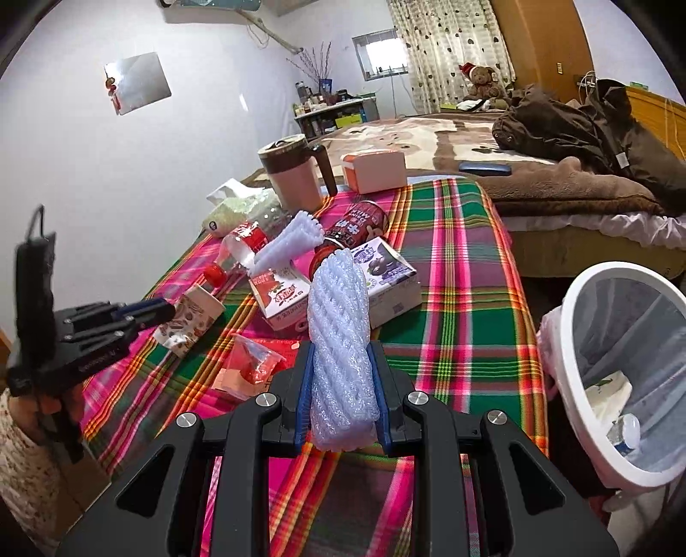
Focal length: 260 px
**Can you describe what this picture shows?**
A gripper holds a piece of bubble wrap over a cloth-covered table cluttered with small boxes, a can and a mug, with a bed and a trash bin nearby in a bedroom.

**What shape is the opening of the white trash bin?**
Round

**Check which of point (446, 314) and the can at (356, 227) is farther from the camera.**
The can at (356, 227)

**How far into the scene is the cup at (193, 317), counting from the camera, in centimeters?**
23.8 centimetres

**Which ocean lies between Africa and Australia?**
The Indian Ocean lies between Africa and Australia.

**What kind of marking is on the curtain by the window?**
The pale curtain is dotted with small dark spots.

